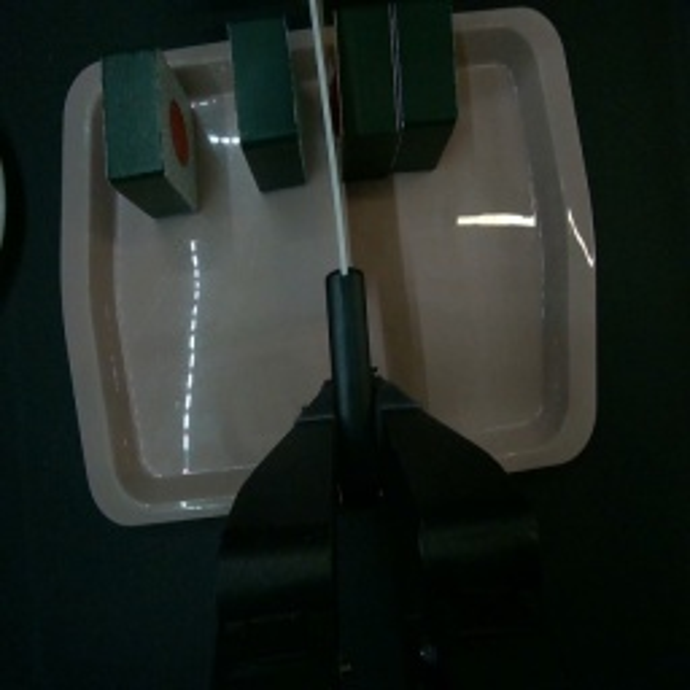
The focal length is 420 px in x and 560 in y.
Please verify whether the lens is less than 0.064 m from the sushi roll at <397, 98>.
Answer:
No
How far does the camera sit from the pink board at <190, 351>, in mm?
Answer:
Approx. 177 mm
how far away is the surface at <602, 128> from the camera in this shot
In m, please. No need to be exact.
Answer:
Approx. 0.18 m
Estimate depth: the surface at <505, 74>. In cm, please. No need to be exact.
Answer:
Approx. 18 cm
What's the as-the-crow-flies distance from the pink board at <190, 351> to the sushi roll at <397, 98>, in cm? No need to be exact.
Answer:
Approx. 11 cm
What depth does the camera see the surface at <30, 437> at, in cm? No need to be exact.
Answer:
Approx. 18 cm
